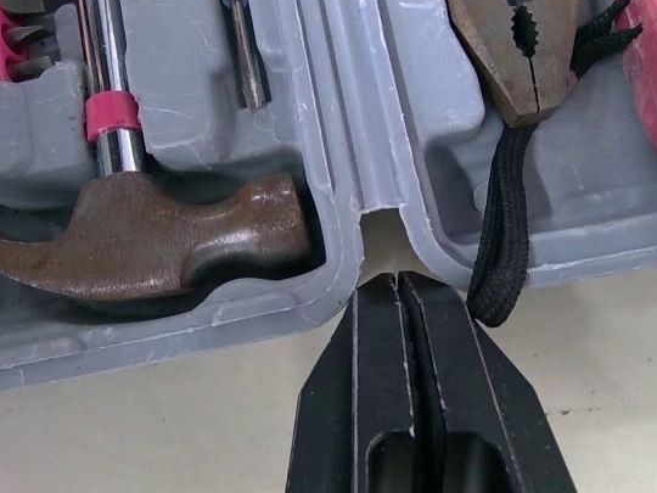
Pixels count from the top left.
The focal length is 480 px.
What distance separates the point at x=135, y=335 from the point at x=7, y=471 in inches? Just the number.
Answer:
2.2
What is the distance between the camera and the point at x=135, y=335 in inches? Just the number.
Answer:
3.7
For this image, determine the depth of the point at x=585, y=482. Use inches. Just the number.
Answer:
3.8
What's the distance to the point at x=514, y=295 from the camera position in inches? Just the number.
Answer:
3.2
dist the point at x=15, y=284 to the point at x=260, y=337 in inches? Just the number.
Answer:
2.4
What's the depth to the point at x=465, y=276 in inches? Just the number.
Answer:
3.5
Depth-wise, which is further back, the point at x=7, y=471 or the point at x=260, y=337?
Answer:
point at x=7, y=471
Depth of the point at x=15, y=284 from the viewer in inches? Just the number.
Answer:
4.3
